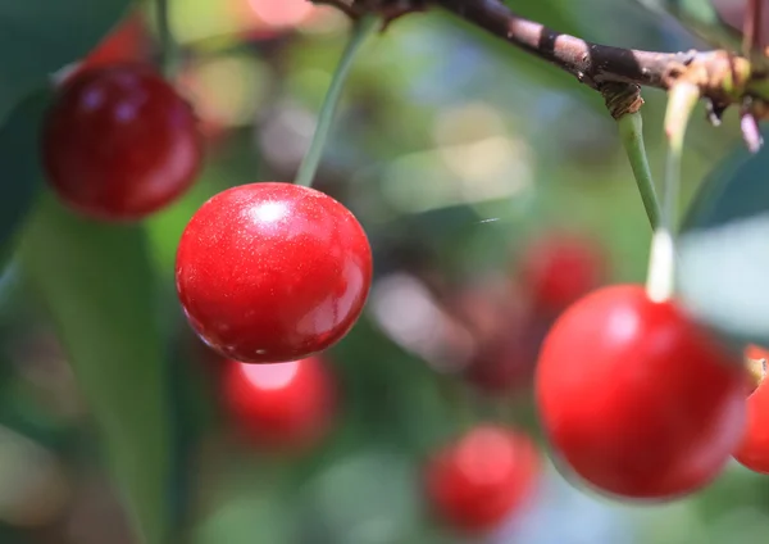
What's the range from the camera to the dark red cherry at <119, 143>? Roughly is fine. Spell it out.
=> seven inches
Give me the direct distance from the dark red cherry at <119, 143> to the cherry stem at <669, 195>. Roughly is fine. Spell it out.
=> three inches
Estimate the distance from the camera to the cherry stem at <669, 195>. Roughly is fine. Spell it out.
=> five inches
